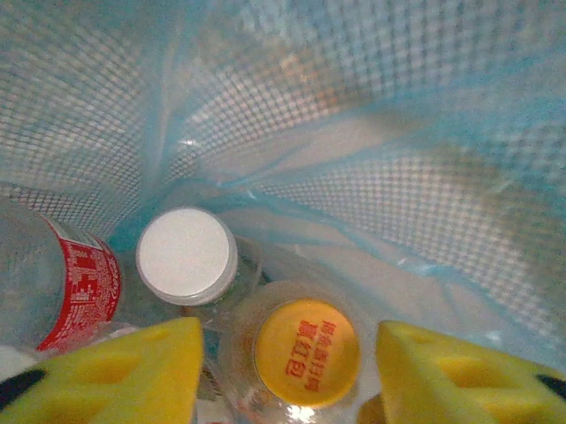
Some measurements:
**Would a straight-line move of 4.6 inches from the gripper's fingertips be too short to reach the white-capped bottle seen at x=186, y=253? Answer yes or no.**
No

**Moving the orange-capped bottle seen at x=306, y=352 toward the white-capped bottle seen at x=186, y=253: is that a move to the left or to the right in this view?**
Left

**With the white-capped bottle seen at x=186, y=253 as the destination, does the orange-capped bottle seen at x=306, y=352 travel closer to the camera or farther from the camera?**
Farther

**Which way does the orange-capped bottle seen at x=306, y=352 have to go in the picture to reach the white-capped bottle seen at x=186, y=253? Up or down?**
Up

